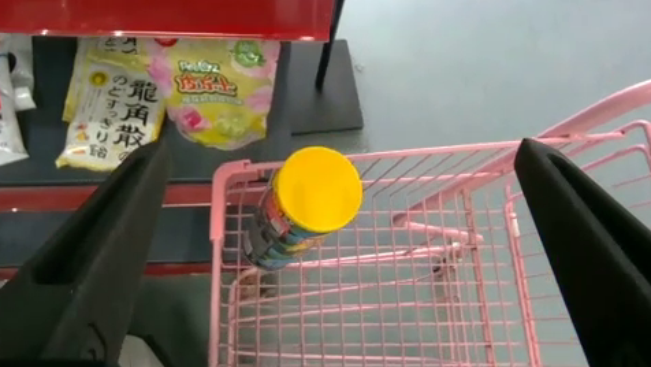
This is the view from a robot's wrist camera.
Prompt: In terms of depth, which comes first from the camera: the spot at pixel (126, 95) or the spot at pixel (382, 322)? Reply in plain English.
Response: I'd say the spot at pixel (126, 95).

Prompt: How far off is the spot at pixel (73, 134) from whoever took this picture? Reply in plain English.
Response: Depth: 60.4 centimeters.

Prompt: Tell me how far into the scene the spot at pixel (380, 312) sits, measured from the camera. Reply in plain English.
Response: Approximately 107.2 centimeters.

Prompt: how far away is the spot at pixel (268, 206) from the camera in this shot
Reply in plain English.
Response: The camera is 37.7 centimeters from the spot at pixel (268, 206).

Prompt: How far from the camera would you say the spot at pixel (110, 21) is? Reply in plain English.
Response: Somewhere near 25.8 centimeters.

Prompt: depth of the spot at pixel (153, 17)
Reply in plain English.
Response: Maybe 25.9 centimeters.

